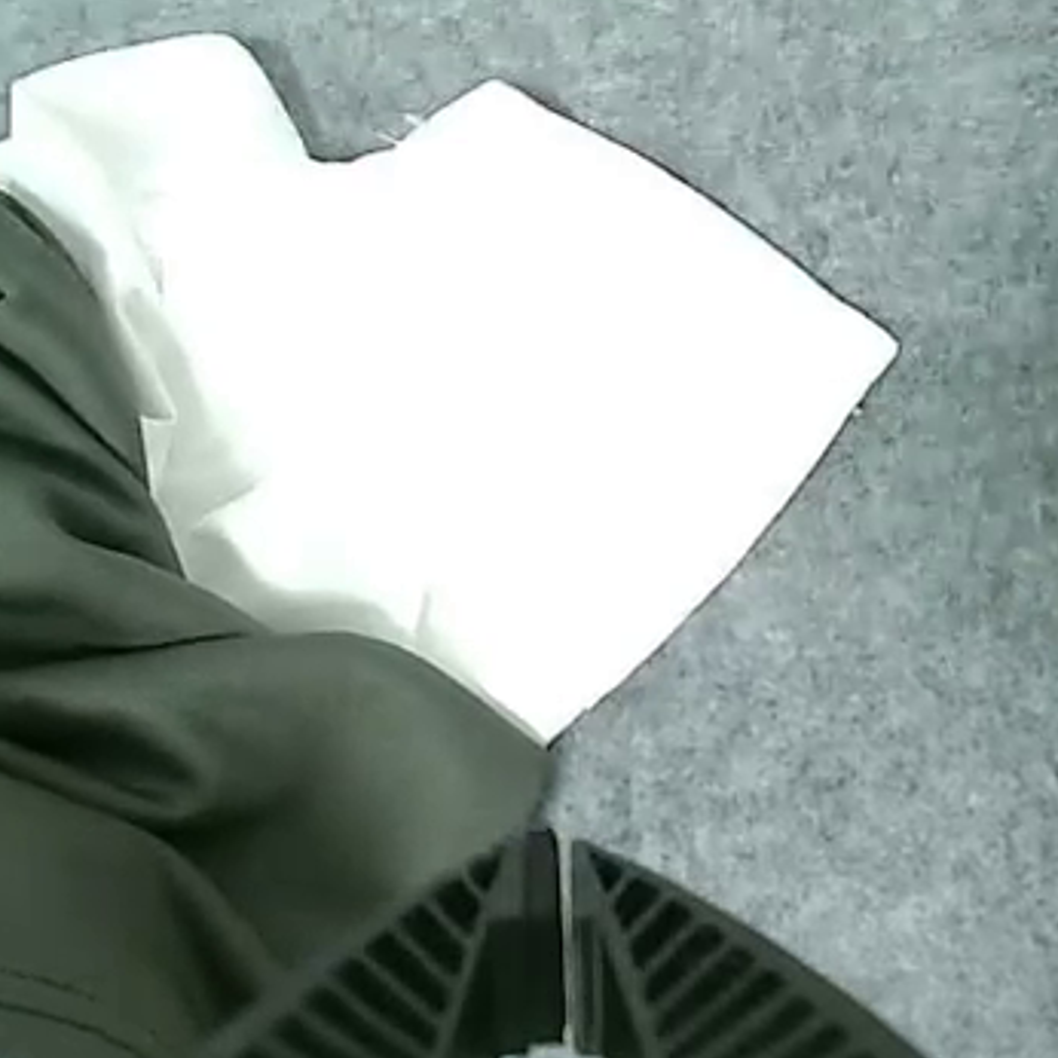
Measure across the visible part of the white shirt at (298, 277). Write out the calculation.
Actual span ~ 17.1 cm
Opposite edges: (26, 80), (719, 583)
Span in pixels = sqrt((719 - 26)**2 + (583 - 80)**2) = 856 px
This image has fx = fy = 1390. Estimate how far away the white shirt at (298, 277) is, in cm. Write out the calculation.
Distance from the camera = focal length * actual span / span in pixels = 1390 * 17.1 / 856 = 27.8 cm
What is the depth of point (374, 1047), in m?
0.102
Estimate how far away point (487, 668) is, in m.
0.278
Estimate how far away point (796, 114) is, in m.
0.265
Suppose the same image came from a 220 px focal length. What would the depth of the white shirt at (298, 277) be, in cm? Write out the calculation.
Distance from the camera = focal length * actual span / span in pixels = 220 * 17.1 / 856 = 4.4 cm
